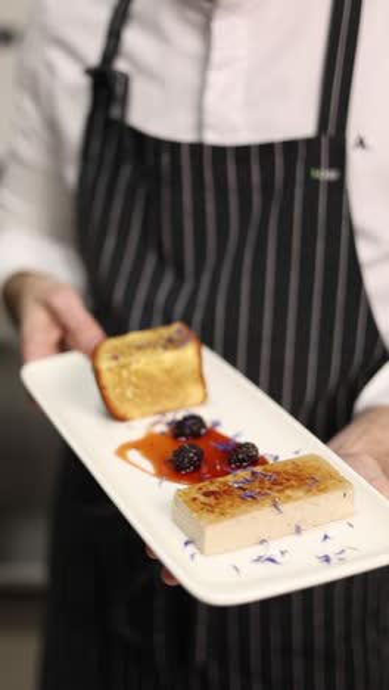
What's the overall length of the crème brûlée slice at (263, 503)?
(A) 20.5 centimetres
(B) 14.3 centimetres
(C) 10.0 centimetres
(D) 7.0 centimetres
C
From end to end, how long is the red fruit sauce?
(A) 6.2 centimetres
(B) 14.3 centimetres
(C) 4.1 centimetres
(D) 9.4 centimetres
D
How much jaw opening does the crème brûlée slice at (263, 503) require?
(A) 4.1 centimetres
(B) 6.5 centimetres
A
distance camera the crème brûlée slice at (263, 503)
(A) 11.4 centimetres
(B) 95.9 centimetres
(C) 23.2 centimetres
(D) 47.1 centimetres
B
